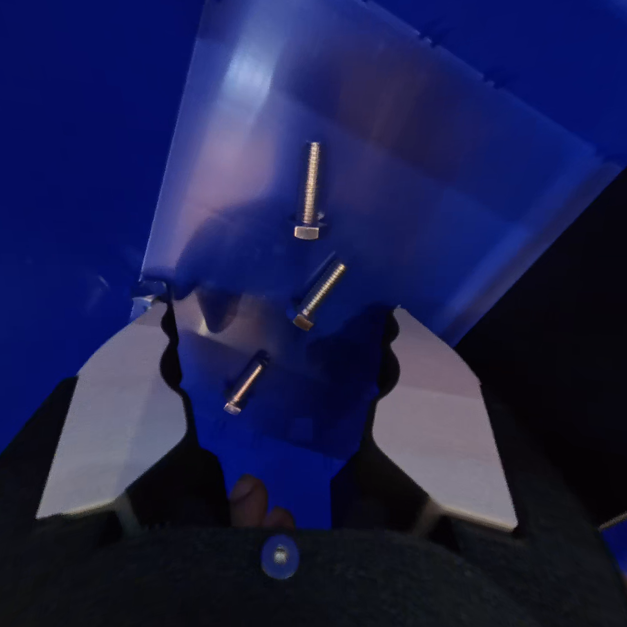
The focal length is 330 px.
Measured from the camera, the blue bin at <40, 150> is 5.9 cm away.
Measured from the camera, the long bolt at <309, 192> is 11.3 cm away.
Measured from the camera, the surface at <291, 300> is 14.3 cm away.
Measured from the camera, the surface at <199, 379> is 16.4 cm away.
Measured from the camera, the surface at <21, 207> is 6.0 cm away.
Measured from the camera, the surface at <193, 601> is 4.1 cm away.
